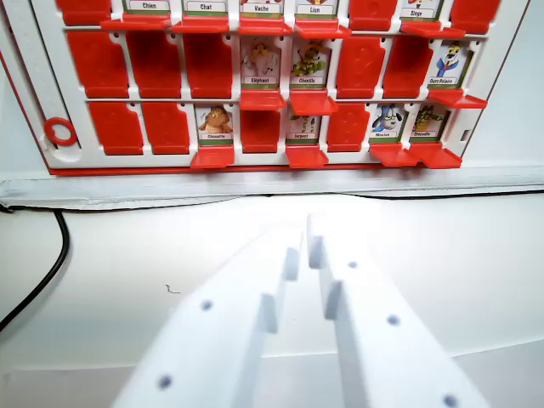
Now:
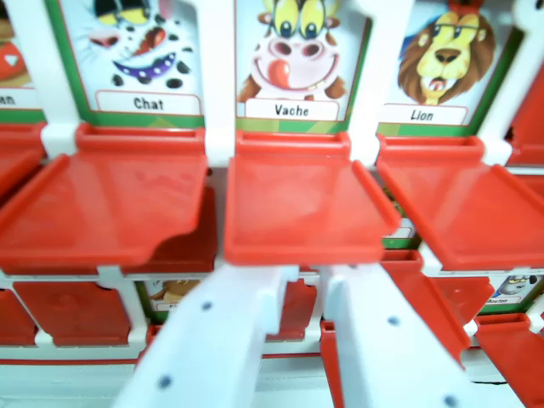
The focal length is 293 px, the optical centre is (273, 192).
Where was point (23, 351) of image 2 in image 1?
[132, 159]
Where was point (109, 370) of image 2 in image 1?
[175, 178]
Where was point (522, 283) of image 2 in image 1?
[393, 120]
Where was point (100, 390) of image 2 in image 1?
[171, 191]
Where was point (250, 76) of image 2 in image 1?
out of view
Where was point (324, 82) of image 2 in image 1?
out of view
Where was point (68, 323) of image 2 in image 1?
[161, 134]
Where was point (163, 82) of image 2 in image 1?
out of view
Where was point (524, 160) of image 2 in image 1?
[357, 26]
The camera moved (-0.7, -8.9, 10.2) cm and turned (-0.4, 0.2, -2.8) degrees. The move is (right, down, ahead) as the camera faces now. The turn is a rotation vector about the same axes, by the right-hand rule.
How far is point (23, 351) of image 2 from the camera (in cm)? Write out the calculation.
Same point in image 1: (132, 159)
Lens distortion: small
With the camera's turn undone = (132, 159) rotated by (0.4, -0.2, 2.8) degrees = (132, 150)
Shift in y = 150 - 351 = -201 px
Pixels from centre = 150 - 192 = -42 px
Depth = (focal length * move down - pixels from centre * move ahead) / shift = (293 * (-8.9) - (-42) * 10.2) / (-201) = (-2607.7 - (-428.4)) / (-201) = -2179.3 / (-201) = 10.8 cm
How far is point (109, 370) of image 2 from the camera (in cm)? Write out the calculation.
Same point in image 1: (175, 178)
Lens distortion: small
With the camera's turn undone = (175, 178) rotated by (0.4, -0.2, 2.8) degrees = (175, 171)
Shift in y = 171 - 370 = -199 px
Pixels from centre = 171 - 192 = -21 px
Depth = (focal length * move down - pixels from centre * move ahead) / shift = (293 * (-8.9) - (-21) * 10.2) / (-199) = (-2607.7 - (-214.2)) / (-199) = -2393.5 / (-199) = 12.0 cm
